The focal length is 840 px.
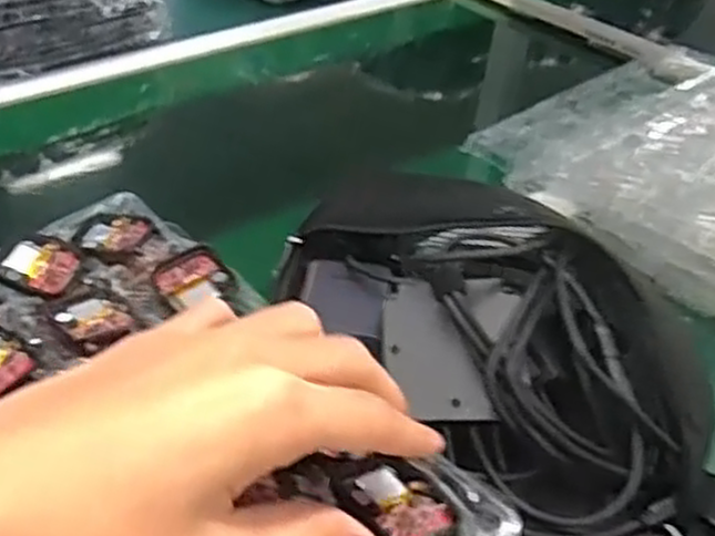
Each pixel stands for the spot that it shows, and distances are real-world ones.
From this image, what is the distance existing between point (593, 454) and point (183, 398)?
276 mm

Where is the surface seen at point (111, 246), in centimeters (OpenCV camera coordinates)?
(-13.5, -1.1, 44.3)

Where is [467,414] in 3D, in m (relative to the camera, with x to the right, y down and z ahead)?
(0.054, 0.076, 0.463)

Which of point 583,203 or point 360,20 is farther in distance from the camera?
point 360,20

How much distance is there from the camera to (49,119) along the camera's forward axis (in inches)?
35.37

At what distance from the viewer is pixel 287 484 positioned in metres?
0.34

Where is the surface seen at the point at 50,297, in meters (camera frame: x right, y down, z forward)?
(-0.156, 0.016, 0.409)

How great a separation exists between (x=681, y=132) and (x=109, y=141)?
62.8cm

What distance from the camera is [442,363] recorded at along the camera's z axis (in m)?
0.47

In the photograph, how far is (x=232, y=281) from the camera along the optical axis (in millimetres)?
423

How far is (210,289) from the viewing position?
42.0 cm

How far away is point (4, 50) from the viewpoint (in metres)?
0.82

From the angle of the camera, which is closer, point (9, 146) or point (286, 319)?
point (286, 319)

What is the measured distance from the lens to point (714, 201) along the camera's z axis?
0.62 metres

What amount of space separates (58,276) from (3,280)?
0.03 metres

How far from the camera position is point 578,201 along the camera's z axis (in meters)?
0.69

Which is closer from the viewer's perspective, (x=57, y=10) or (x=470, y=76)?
(x=57, y=10)

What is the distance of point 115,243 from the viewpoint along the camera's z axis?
0.44 metres

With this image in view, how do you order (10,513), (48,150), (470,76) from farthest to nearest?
(470,76) → (48,150) → (10,513)

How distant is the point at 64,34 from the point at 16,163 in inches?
6.71

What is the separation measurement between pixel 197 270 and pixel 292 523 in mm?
181

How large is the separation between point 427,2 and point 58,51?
1.919 ft

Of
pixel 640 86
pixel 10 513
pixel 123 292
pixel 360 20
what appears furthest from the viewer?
pixel 360 20
